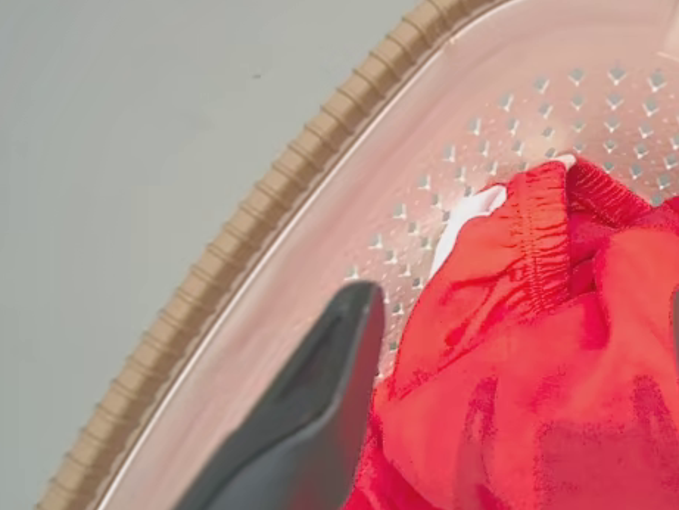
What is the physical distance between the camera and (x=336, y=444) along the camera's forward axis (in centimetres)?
8.4

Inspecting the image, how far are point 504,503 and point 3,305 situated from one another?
28.5cm

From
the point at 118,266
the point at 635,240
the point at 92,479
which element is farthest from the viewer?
the point at 118,266

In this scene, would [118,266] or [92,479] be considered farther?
[118,266]

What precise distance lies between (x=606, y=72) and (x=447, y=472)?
13.9 cm

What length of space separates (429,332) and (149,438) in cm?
9.7

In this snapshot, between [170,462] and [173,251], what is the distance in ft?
0.59

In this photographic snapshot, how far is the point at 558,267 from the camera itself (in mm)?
242

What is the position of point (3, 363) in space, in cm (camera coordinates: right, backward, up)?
(-15.6, -38.4, -5.2)

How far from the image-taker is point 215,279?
7.53 inches

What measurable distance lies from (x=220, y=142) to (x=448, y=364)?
0.644 ft

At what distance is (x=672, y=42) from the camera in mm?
201

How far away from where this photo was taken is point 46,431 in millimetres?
368

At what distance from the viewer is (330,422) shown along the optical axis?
8.2 centimetres

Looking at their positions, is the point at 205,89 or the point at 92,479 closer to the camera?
the point at 92,479

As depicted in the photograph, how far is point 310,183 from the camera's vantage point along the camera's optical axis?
0.20 meters

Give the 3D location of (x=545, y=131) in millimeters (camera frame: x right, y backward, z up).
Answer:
(74, -253, 45)

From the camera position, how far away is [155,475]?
202 millimetres

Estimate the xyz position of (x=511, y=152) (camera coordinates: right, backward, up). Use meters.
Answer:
(0.062, -0.256, 0.038)

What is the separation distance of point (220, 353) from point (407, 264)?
77 millimetres

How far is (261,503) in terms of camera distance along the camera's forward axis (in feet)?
0.24

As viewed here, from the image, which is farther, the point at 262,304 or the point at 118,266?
the point at 118,266

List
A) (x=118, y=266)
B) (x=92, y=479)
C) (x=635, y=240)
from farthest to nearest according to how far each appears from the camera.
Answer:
(x=118, y=266) > (x=635, y=240) > (x=92, y=479)
